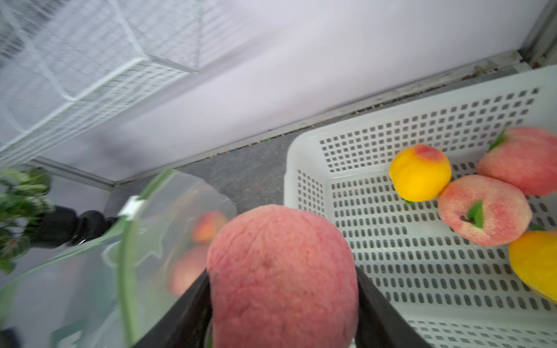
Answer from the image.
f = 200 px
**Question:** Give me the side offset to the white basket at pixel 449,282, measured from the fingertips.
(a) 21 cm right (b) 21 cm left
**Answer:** a

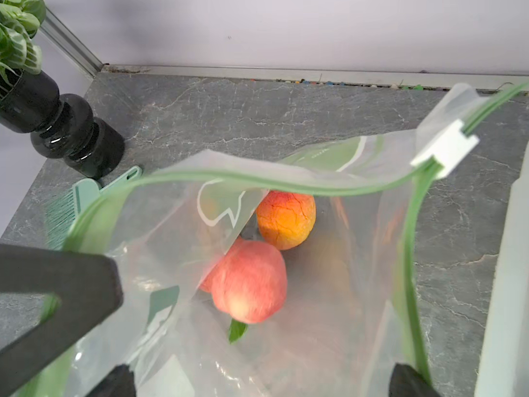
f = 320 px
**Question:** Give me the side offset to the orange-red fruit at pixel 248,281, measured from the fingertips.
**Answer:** 1 cm left

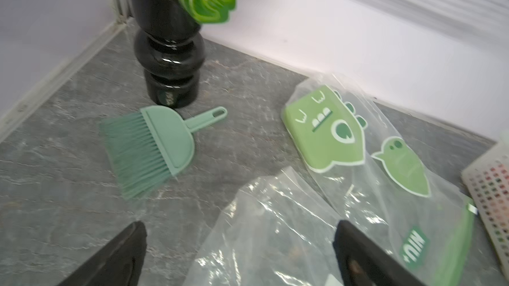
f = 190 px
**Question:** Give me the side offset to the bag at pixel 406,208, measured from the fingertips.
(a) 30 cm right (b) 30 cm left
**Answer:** a

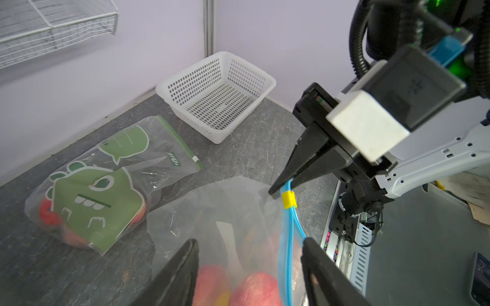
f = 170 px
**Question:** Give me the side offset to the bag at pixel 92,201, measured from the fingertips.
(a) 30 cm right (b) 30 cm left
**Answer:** b

